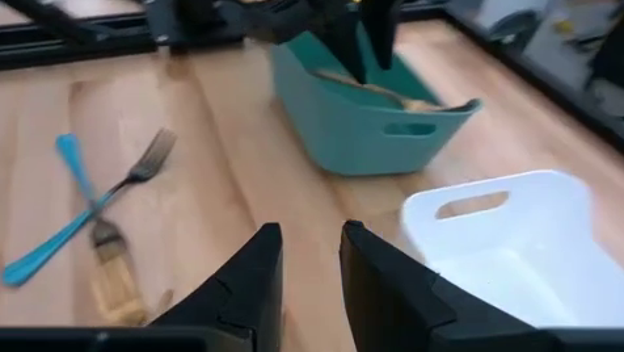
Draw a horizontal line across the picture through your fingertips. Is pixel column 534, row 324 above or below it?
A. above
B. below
B.
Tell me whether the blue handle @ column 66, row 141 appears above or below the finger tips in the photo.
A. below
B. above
B.
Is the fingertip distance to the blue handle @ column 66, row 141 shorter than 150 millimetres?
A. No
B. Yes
A.
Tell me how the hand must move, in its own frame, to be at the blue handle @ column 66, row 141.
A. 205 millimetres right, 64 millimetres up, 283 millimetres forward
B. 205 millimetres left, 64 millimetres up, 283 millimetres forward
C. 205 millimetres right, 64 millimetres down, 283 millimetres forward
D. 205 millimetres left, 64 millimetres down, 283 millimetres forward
D.
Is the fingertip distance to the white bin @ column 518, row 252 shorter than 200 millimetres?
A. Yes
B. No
B.
